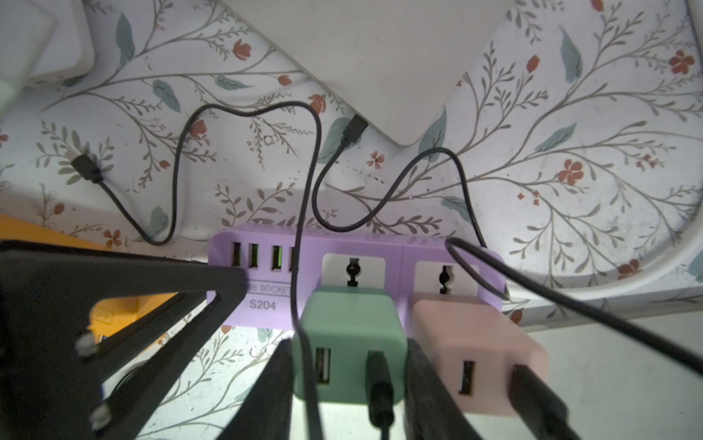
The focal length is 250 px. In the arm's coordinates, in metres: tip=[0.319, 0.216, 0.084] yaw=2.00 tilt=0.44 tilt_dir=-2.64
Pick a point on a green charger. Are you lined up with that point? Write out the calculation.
Green charger: at (350, 321)
Where the gripper would land: (349, 356)
Gap right in the picture ~ 0.000 m
Gap up in the picture ~ 0.014 m
Picture right, in the arm's axes = (cos(yaw), sin(yaw)) = (cos(2.00), sin(2.00)) = (-0.416, 0.909)
Picture up, in the arm's axes = (-sin(yaw), cos(yaw)) = (-0.909, -0.416)
Move = gap right * picture right + gap up * picture up = 0.000 * (-0.416, 0.909) + 0.014 * (-0.909, -0.416) = (-0.013, -0.006) m
Target = tip + move = (0.319, 0.216) + (-0.013, -0.006) = (0.306, 0.210) m
Distance to move = sqrt((-0.013)**2 + (-0.006)**2) = 0.014 m
Lined up (within 0.02 m)? 0.014 < 0.02, so yes
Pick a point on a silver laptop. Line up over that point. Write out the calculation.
Silver laptop: at (389, 54)
Where the gripper would land: (349, 356)
Gap right in the picture ~ 0.021 m
Gap up in the picture ~ 0.140 m
Picture right, in the arm's axes = (cos(yaw), sin(yaw)) = (cos(2.00), sin(2.00)) = (-0.416, 0.909)
Picture up, in the arm's axes = (-sin(yaw), cos(yaw)) = (-0.909, -0.416)
Move = gap right * picture right + gap up * picture up = 0.021 * (-0.416, 0.909) + 0.140 * (-0.909, -0.416) = (-0.136, -0.039) m
Target = tip + move = (0.319, 0.216) + (-0.136, -0.039) = (0.183, 0.177) m
Distance to move = sqrt((-0.136)**2 + (-0.039)**2) = 0.141 m
Lined up before moving (within 0.02 m)? 0.141 >= 0.02, so no
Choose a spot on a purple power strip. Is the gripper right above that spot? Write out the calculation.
Purple power strip: at (264, 307)
Where the gripper would land: (349, 356)
Gap right in the picture ~ -0.047 m
Gap up in the picture ~ 0.004 m
Picture right, in the arm's axes = (cos(yaw), sin(yaw)) = (cos(2.00), sin(2.00)) = (-0.416, 0.909)
Picture up, in the arm's axes = (-sin(yaw), cos(yaw)) = (-0.909, -0.416)
Move = gap right * picture right + gap up * picture up = -0.047 * (-0.416, 0.909) + 0.004 * (-0.909, -0.416) = (0.016, -0.044) m
Target = tip + move = (0.319, 0.216) + (0.016, -0.044) = (0.335, 0.172) m
Distance to move = sqrt(0.016**2 + (-0.044)**2) = 0.047 m
Lined up (within 0.02 m)? 0.047 >= 0.02, so no
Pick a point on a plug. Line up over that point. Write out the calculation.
Plug: at (474, 345)
Where the gripper would land: (349, 356)
Gap right in the picture ~ 0.047 m
Gap up in the picture ~ 0.006 m
Picture right, in the arm's axes = (cos(yaw), sin(yaw)) = (cos(2.00), sin(2.00)) = (-0.416, 0.909)
Picture up, in the arm's axes = (-sin(yaw), cos(yaw)) = (-0.909, -0.416)
Move = gap right * picture right + gap up * picture up = 0.047 * (-0.416, 0.909) + 0.006 * (-0.909, -0.416) = (-0.025, 0.040) m
Target = tip + move = (0.319, 0.216) + (-0.025, 0.040) = (0.294, 0.256) m
Distance to move = sqrt((-0.025)**2 + 0.040**2) = 0.047 m
Lined up before moving (within 0.02 m)? 0.047 >= 0.02, so no
